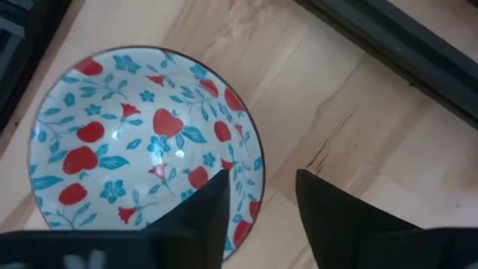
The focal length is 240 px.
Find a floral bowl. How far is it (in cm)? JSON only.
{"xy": [146, 146], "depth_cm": 16.1}
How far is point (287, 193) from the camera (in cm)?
17.1
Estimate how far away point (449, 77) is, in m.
0.137
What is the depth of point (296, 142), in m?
0.165
